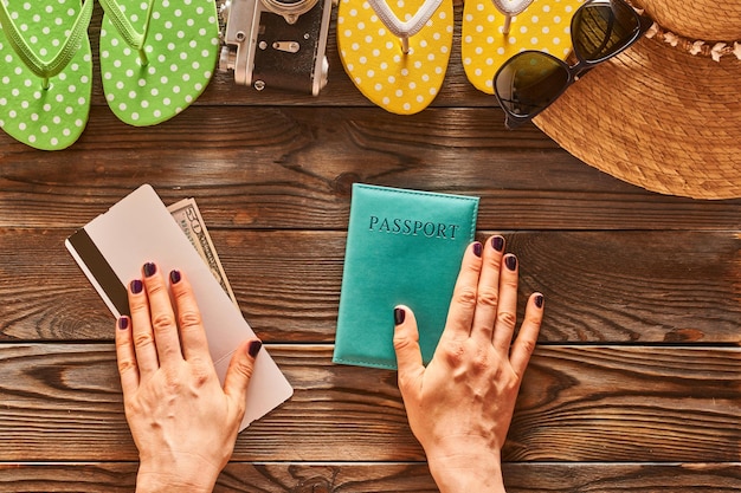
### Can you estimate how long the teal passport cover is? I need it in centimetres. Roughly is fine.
Estimated 14 centimetres.

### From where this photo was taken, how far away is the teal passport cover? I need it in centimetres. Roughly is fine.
It's about 89 centimetres away.

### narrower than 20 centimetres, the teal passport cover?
Yes

